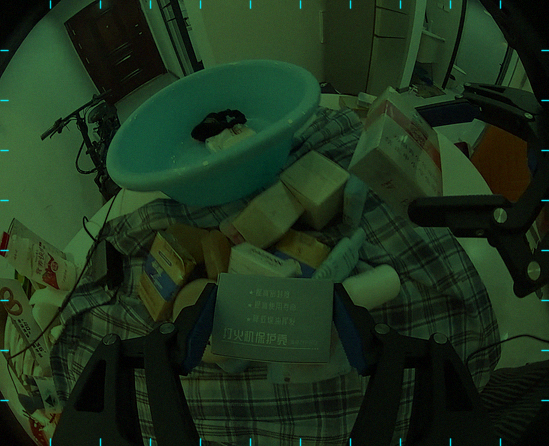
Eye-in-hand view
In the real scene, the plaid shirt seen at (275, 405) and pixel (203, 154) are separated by 37.8 cm, point to point.
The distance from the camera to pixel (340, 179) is 20.7 cm.
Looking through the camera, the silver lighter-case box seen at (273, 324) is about 9.9 cm away.
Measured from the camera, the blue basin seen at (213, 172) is 16.1 cm away.
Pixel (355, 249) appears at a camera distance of 21.0 cm.
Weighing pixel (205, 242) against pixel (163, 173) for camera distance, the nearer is pixel (163, 173).
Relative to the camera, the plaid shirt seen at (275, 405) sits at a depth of 17.4 cm.
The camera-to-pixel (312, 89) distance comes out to 19.9 cm.
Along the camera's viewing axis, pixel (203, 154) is 33.0 cm out.
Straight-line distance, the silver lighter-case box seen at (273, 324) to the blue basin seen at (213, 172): 12.3 cm.
